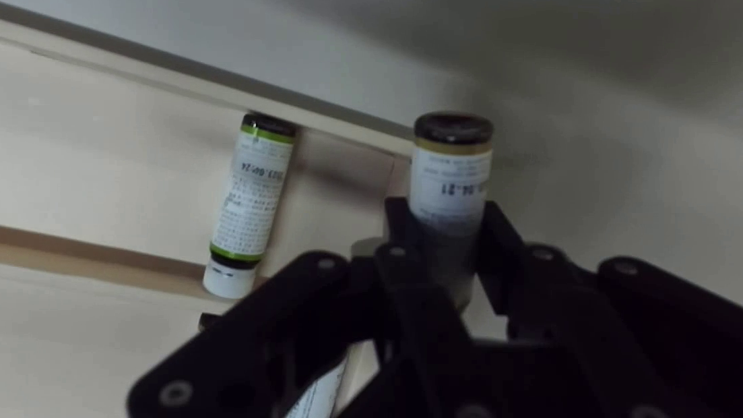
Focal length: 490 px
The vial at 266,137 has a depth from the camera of 20.3 cm.
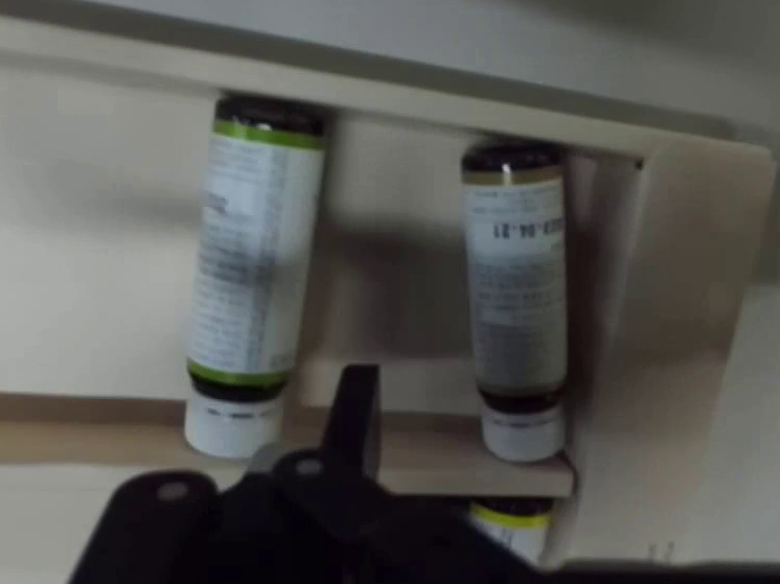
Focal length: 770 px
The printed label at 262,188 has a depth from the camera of 16.4 cm.
